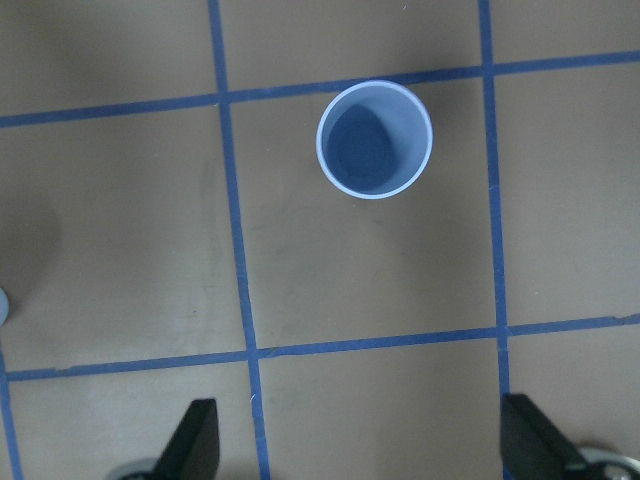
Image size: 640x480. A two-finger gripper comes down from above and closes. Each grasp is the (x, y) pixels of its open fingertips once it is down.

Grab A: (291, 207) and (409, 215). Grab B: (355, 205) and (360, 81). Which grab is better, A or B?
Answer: B

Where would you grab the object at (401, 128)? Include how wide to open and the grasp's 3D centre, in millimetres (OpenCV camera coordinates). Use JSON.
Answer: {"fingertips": [[330, 97], [409, 190]], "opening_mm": 90, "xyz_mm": [36, -71, 344]}

